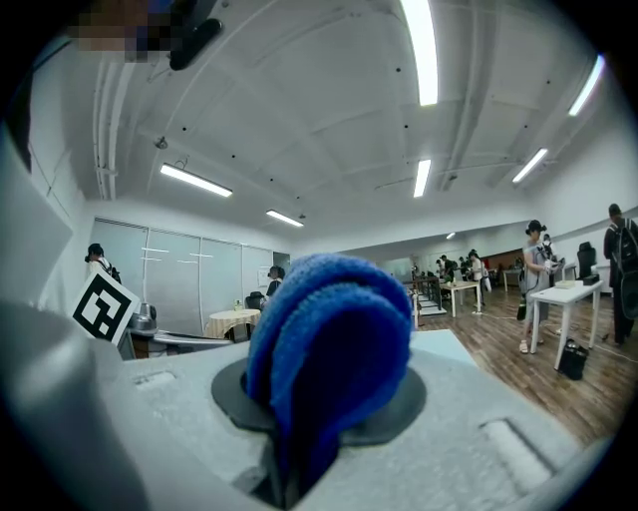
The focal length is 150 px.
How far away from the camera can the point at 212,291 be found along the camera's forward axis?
2717mm

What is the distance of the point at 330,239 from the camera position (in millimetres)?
4860

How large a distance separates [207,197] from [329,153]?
9.278ft

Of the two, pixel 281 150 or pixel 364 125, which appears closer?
pixel 364 125

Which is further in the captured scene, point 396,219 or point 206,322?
point 396,219

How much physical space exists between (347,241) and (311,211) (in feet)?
5.16

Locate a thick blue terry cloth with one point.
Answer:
(330, 339)

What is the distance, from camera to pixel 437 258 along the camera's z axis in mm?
4515

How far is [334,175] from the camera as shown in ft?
10.70

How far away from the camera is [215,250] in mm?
2923

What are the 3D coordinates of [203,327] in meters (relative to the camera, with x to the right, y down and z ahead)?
(-2.339, 1.440, 2.383)

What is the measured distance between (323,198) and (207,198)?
9.852ft

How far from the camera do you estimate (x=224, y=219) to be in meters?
3.20

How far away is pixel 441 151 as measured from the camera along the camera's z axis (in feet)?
7.14

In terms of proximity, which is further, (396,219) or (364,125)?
(396,219)

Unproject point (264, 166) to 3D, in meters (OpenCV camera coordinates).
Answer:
(-1.162, -1.854, 2.729)

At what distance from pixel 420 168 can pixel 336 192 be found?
7.931 feet

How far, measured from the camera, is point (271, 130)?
1.97 meters
